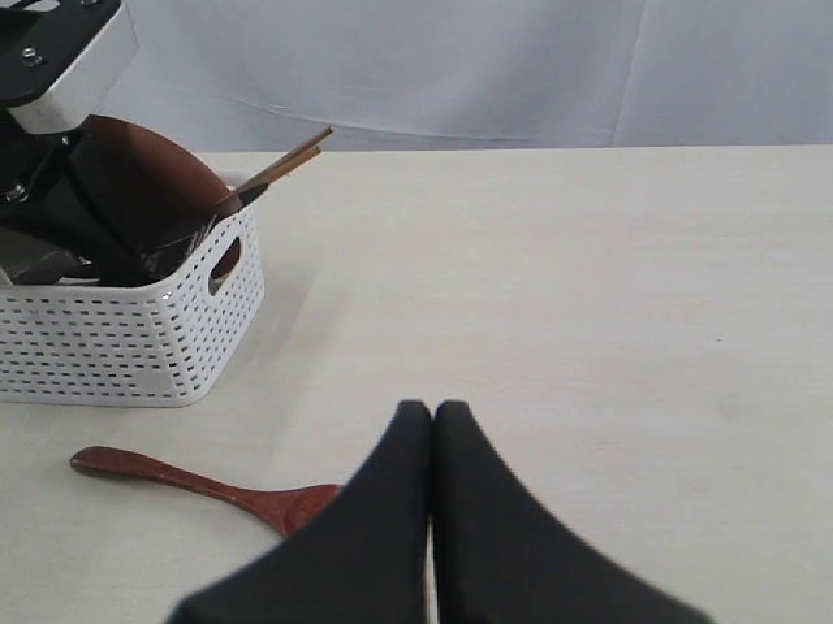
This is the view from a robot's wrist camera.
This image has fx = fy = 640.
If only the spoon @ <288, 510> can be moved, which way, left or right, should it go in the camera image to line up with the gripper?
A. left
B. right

B

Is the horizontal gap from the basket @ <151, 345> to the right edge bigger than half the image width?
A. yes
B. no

A

